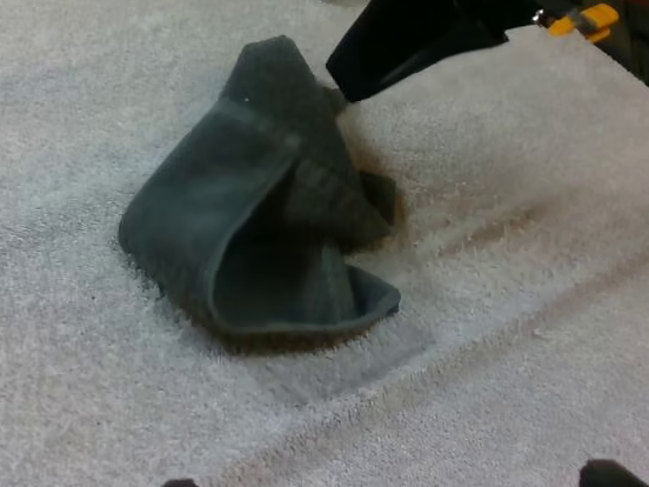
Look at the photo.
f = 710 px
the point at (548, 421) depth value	14.9 in
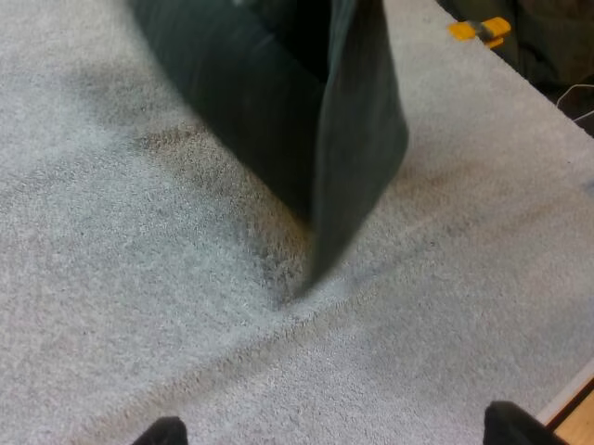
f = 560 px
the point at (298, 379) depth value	13.4 in
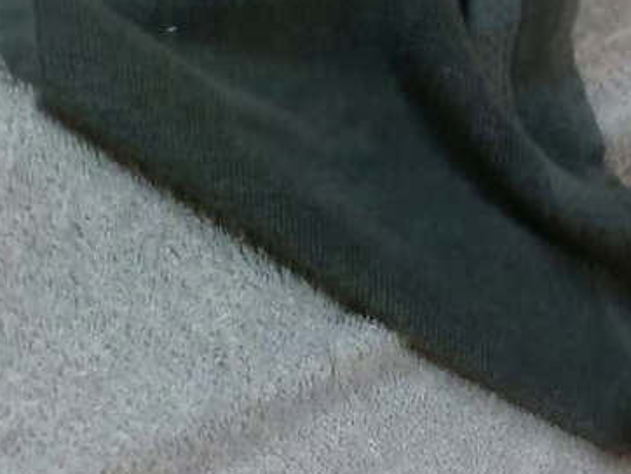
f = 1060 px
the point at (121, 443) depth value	12.6 in
